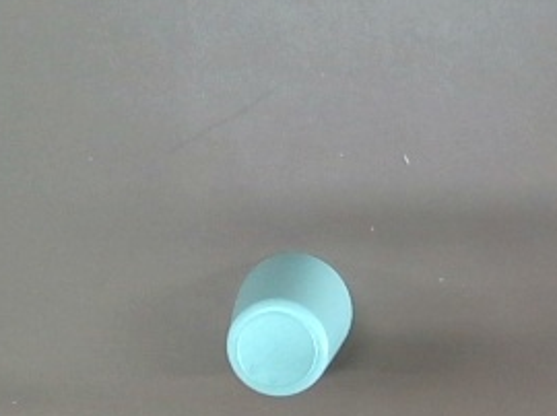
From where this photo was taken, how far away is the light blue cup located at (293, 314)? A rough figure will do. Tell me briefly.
The light blue cup located at (293, 314) is at a depth of 43 centimeters.
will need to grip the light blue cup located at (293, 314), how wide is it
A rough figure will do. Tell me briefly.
The light blue cup located at (293, 314) has a width of 6 centimeters.
